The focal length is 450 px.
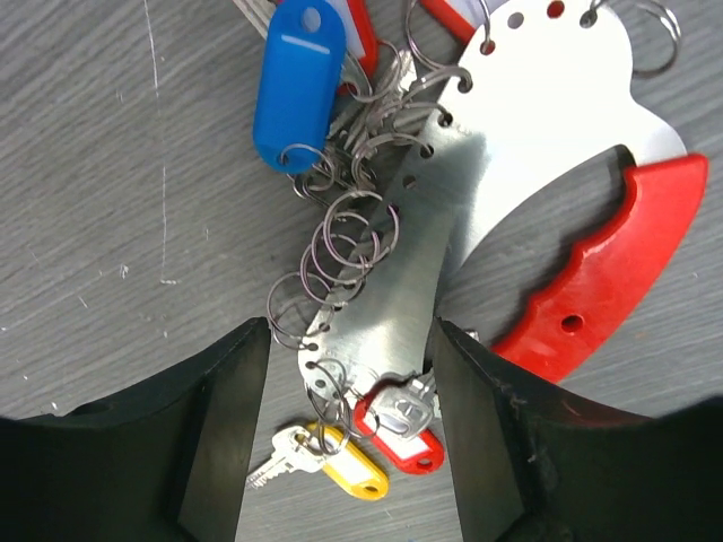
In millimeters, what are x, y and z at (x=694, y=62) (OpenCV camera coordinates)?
(90, -57, 117)

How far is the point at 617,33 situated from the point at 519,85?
25 mm

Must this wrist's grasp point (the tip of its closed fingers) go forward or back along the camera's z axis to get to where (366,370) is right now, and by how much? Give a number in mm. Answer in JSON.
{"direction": "forward", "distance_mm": 19}

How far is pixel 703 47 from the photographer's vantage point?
0.379ft

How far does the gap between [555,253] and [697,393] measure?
78mm

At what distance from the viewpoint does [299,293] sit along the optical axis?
0.527ft

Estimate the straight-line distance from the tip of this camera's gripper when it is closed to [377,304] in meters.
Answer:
0.015

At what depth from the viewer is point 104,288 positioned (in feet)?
0.559

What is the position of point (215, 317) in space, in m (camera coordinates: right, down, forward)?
(-0.054, 0.016, 0.170)

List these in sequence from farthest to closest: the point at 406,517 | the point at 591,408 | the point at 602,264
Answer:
the point at 406,517, the point at 602,264, the point at 591,408

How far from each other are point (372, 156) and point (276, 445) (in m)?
0.127

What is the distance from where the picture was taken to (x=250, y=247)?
15.6 centimetres

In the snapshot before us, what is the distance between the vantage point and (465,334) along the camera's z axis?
0.125 meters

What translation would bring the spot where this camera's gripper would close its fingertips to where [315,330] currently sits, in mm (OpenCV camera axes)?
(-12, 2, 13)

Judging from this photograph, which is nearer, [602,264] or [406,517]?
[602,264]

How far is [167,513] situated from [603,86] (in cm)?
13.7

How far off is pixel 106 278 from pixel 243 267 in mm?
56

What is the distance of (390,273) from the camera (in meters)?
0.151

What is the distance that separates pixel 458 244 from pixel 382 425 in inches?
3.09

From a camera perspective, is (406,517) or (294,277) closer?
(294,277)

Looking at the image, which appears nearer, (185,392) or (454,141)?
(185,392)

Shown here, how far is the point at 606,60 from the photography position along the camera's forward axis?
111 millimetres

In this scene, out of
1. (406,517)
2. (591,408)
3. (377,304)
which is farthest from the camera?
(406,517)

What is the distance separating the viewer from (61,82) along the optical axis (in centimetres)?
14.0

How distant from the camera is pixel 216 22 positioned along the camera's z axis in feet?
0.417

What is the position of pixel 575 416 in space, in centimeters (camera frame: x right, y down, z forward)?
(3.3, 2.1, 6.7)

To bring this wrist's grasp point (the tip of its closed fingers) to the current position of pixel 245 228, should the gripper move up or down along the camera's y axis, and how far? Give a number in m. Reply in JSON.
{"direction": "up", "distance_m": 0.034}
